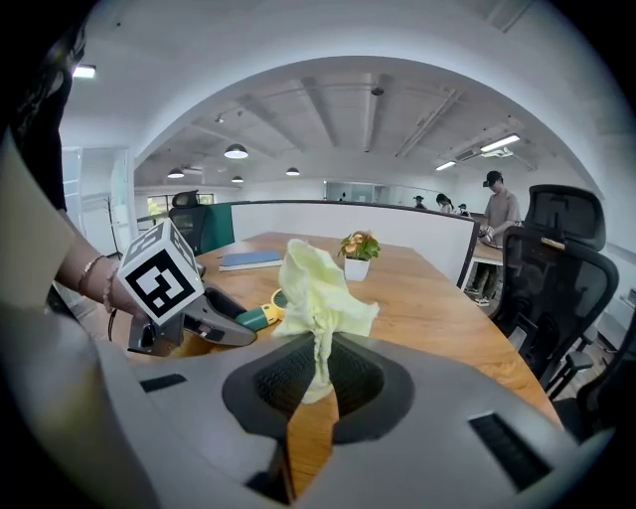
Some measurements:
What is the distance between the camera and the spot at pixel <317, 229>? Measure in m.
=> 0.993 m
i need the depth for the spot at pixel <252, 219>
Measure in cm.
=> 109.6 cm
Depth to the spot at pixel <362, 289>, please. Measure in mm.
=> 389 mm
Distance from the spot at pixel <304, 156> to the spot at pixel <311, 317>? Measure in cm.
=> 630.7 cm
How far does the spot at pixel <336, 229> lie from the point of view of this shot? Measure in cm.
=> 96.0 cm
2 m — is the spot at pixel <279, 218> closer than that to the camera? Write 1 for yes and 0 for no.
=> 1
